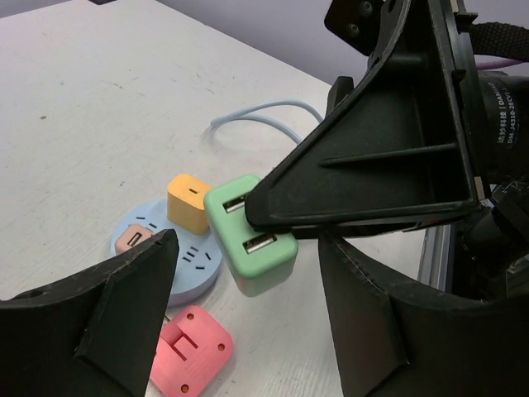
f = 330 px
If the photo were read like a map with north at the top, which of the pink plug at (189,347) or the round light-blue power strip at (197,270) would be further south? The pink plug.
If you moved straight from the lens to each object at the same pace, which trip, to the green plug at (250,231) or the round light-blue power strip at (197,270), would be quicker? The green plug.
